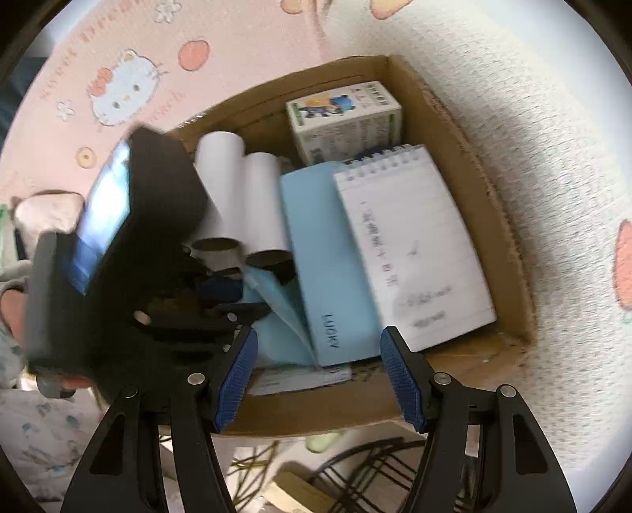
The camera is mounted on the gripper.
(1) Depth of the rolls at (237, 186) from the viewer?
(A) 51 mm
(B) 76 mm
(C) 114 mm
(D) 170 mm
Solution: D
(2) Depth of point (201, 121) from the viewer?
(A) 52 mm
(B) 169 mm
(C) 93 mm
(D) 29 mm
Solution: B
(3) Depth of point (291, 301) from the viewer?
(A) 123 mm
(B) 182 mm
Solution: B
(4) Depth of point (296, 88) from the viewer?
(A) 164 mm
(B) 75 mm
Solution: A
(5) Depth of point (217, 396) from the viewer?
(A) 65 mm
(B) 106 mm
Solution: A
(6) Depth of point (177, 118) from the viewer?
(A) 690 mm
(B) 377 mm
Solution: B
